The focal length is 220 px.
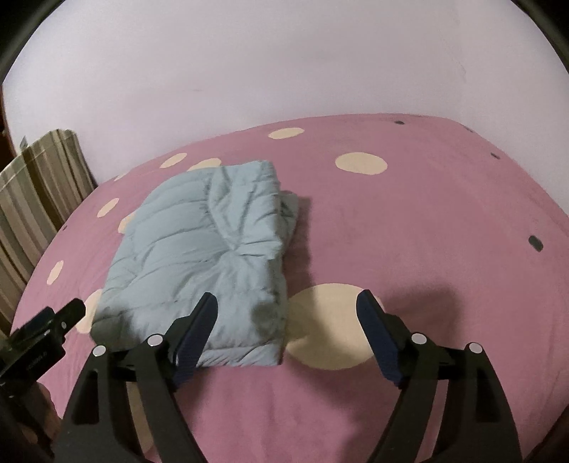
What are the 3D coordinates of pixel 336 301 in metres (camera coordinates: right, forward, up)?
(0.052, 0.212, -0.064)

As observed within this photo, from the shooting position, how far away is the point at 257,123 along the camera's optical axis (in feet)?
2.303

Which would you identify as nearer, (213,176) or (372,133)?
(213,176)

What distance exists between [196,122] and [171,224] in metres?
0.657

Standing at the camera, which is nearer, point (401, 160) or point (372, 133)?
point (401, 160)

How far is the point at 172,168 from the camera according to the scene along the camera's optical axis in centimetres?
59.5

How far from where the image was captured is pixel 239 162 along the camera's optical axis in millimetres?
493

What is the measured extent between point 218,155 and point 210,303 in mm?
557

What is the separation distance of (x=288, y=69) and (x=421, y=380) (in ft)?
2.600

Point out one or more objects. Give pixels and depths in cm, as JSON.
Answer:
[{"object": "pink cover", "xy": [426, 231], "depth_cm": 25.2}]

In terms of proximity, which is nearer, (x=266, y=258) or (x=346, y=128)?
(x=266, y=258)

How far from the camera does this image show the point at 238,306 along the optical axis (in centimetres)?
14.9

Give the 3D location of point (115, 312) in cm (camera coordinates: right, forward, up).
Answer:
(-15.7, 14.6, -6.8)

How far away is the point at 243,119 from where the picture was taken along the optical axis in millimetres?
692

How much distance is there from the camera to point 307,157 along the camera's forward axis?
1.474ft

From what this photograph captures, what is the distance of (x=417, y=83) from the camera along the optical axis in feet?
1.767

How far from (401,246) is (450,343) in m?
0.134

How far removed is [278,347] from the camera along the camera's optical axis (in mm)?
172
